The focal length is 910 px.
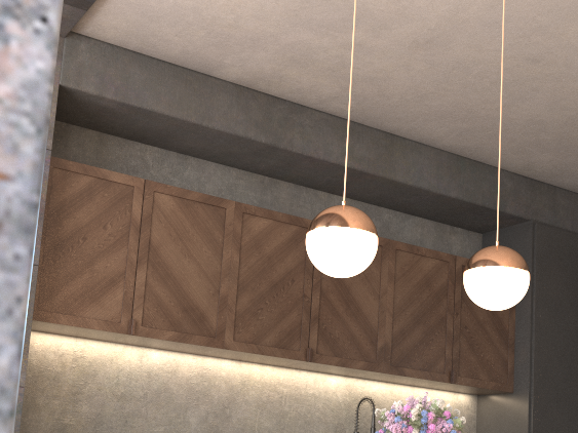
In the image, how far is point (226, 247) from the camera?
5180 mm

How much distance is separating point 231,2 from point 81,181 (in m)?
1.21

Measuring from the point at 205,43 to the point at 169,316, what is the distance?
1.45 metres

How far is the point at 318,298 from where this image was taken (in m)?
5.45

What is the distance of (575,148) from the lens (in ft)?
19.3

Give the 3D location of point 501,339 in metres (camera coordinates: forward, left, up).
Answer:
(6.20, -1.46, -0.84)

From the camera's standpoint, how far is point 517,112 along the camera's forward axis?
5432 mm

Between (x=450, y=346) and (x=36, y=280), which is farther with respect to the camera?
(x=450, y=346)

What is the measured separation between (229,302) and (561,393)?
8.39ft

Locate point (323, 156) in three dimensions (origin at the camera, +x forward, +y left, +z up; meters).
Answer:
(5.52, -0.21, 0.35)

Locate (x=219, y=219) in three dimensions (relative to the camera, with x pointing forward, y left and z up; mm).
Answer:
(5204, 399, -17)

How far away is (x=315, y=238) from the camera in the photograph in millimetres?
2936

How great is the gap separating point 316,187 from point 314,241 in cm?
308

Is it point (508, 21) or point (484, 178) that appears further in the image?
point (484, 178)

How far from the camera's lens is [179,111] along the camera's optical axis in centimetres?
505

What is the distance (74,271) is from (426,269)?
94.2 inches

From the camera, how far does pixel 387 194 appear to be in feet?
19.9

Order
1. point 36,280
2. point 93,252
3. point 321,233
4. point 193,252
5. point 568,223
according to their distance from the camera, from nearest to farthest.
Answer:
1. point 321,233
2. point 36,280
3. point 93,252
4. point 193,252
5. point 568,223

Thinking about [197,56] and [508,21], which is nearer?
[508,21]

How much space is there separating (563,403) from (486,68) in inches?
100

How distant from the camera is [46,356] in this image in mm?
4834

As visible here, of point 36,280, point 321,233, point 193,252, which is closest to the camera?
point 321,233

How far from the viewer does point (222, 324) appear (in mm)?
5059
